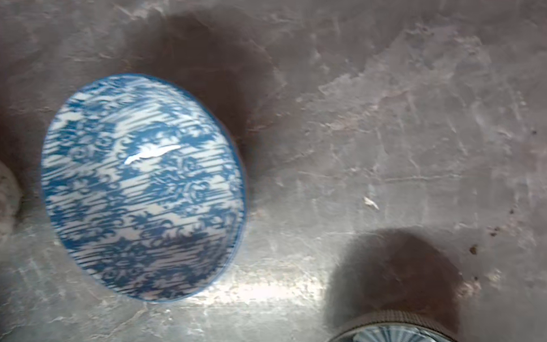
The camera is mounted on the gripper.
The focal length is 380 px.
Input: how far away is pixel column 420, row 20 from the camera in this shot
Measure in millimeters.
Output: About 218 mm.
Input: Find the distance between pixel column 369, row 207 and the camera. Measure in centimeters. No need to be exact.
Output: Approximately 24 cm.
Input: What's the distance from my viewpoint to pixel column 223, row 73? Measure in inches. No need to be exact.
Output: Its depth is about 10 in.
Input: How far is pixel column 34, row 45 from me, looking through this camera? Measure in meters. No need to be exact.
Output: Looks like 0.29 m.
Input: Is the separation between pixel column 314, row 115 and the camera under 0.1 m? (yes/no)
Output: no
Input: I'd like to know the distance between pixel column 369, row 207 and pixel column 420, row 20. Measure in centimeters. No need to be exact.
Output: The distance is about 11 cm.
